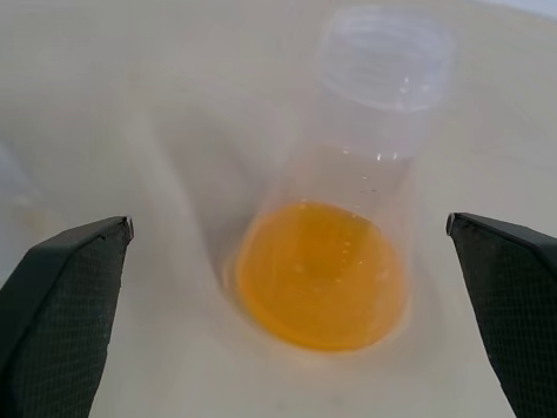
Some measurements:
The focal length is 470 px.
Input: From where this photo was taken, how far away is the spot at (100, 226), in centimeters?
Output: Around 9.1 cm.
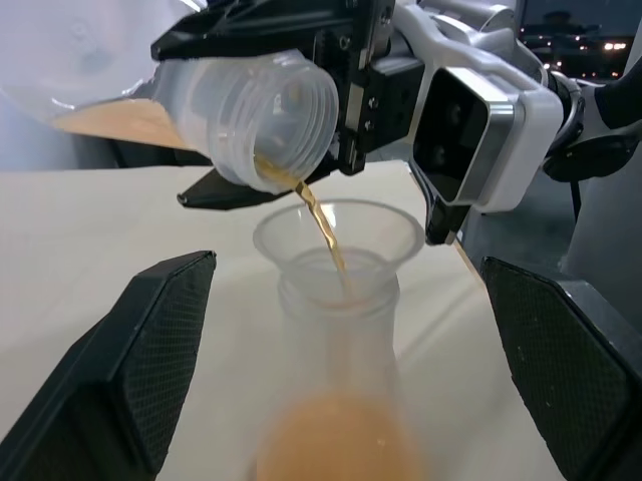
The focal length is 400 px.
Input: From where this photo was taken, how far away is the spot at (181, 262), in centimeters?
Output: Around 8.9 cm.
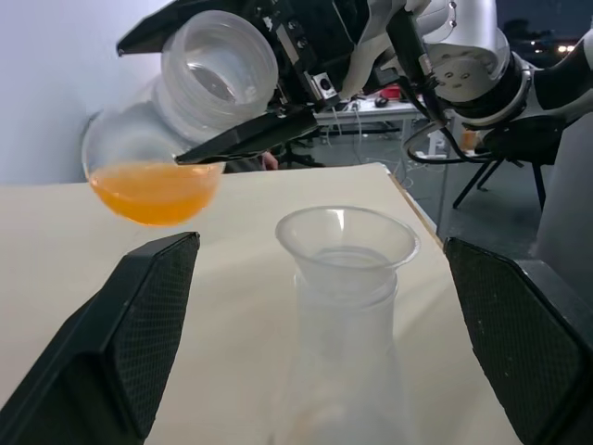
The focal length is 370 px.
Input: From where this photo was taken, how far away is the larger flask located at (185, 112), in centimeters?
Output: Around 15.7 cm.
